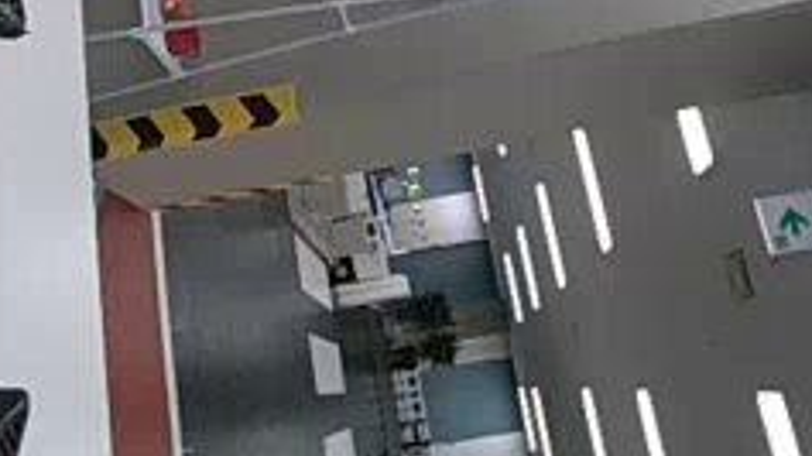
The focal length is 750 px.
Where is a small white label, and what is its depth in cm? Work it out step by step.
Position in the image: (796, 231)
Endpoints: (788, 193), (800, 250)
Apparent size = √((800 − 788)² + (250 − 193)²) = 58 px
True size ≈ 22.3 cm
Depth = focal length × true size ÷ apparent size = 750 × 22.3 ÷ 58 = 288.4 cm
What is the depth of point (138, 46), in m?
2.366
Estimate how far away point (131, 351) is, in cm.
281.6
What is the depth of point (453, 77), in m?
2.240
